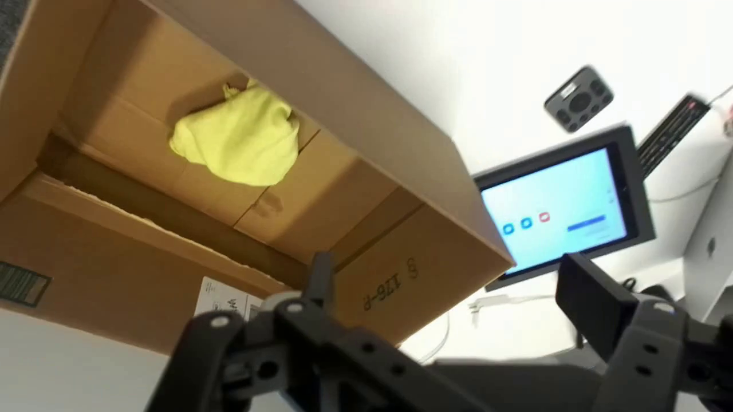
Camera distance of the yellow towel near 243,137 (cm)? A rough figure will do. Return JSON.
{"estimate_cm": 55}
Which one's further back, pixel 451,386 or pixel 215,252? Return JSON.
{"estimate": "pixel 215,252"}
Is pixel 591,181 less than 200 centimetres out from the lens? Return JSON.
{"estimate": true}
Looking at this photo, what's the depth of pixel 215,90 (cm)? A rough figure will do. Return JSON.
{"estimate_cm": 57}
